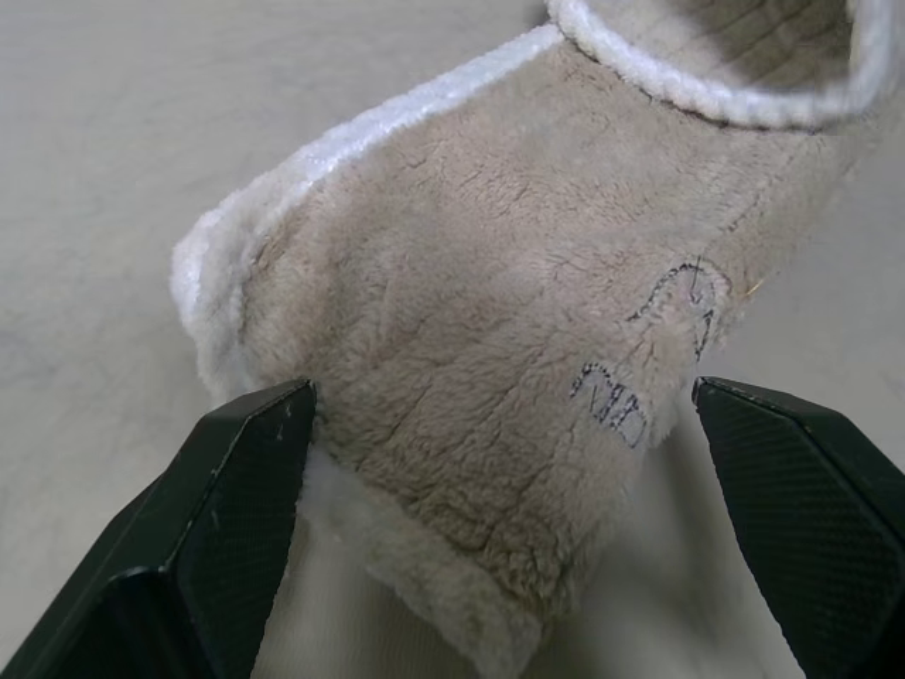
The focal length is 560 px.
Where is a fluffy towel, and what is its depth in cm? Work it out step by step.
Position in the image: (501, 265)
Endpoints: (351, 121), (705, 350)
Size in the image = √((705 - 351)² + (350 - 121)²) = 422 px
True size ≈ 9.5 cm
Distance from the camera = focal length · true size / size in the image = 560 · 9.5 / 422 = 12.6 cm
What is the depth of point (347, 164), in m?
0.125
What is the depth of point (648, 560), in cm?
9.5
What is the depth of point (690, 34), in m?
0.174
